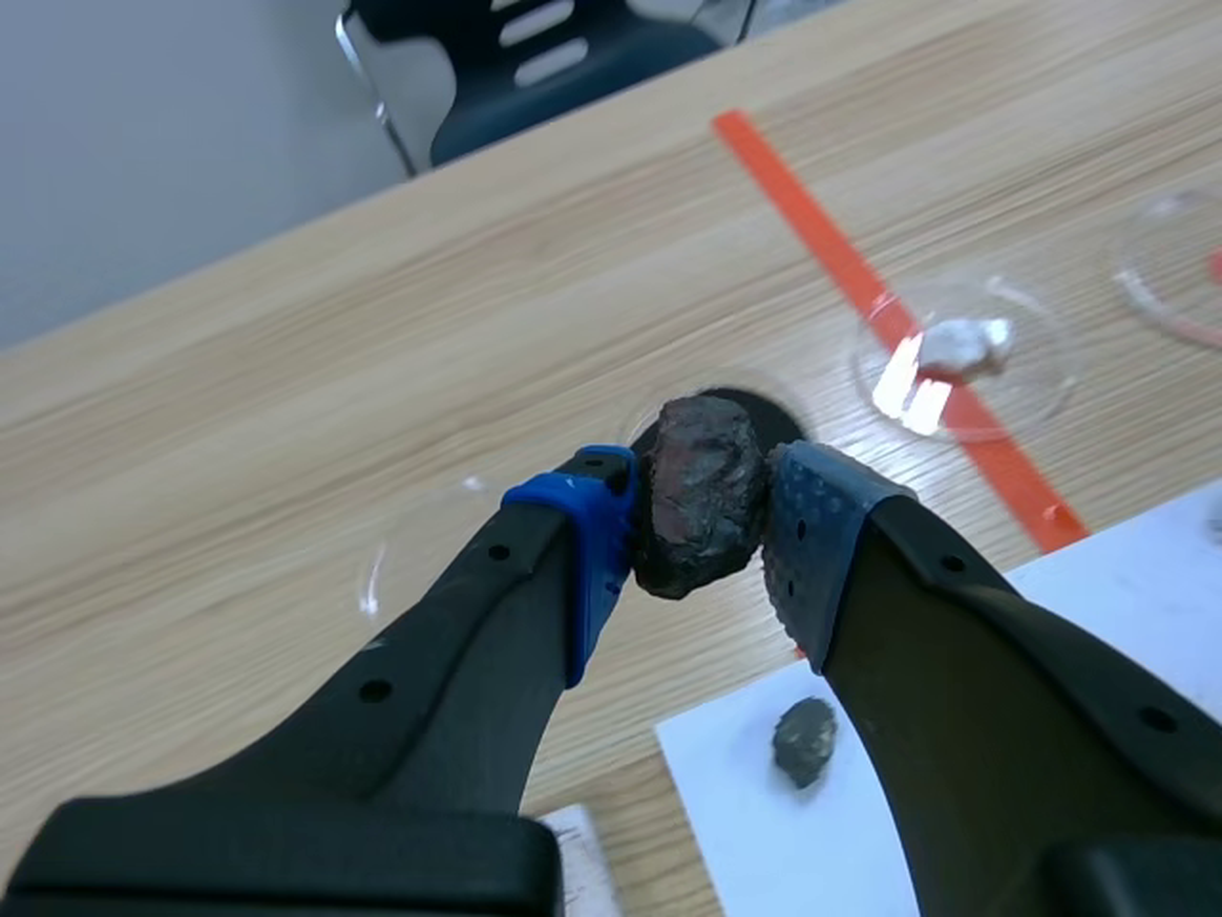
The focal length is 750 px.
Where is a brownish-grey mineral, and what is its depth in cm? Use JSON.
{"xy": [701, 526], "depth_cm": 12.2}
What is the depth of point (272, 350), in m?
0.43
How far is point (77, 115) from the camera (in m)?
0.89
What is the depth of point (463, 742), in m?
0.08
